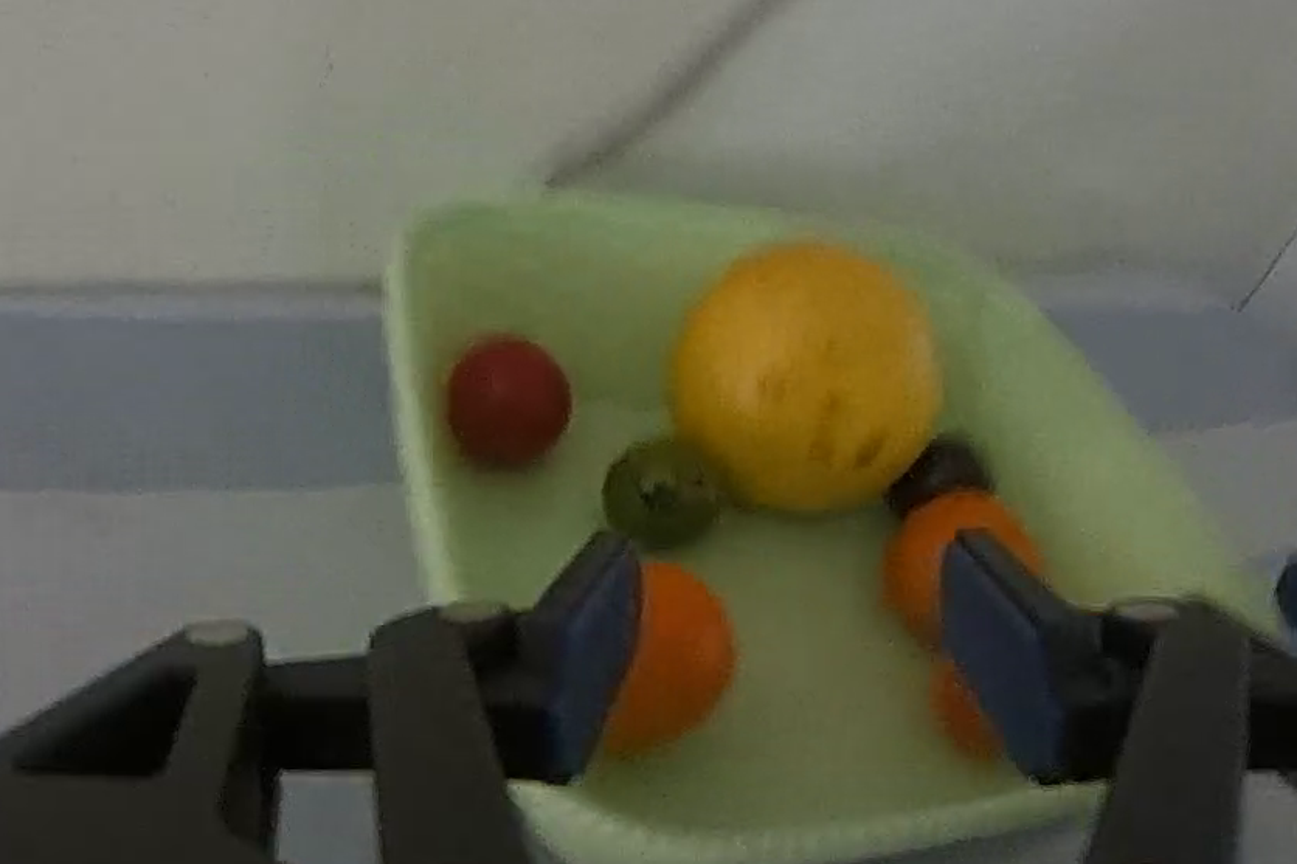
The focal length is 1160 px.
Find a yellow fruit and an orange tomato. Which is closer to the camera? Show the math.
Yellow fruit: at (801, 374), depth ≈ 25.2 cm
Orange tomato: at (681, 669), depth ≈ 19.9 cm
Depths: 19.9 < 25.2
Answer: orange tomato
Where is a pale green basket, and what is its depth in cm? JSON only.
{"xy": [819, 759], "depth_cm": 23.0}
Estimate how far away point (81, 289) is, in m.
0.251
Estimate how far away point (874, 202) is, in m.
0.375
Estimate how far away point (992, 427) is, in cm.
31.0
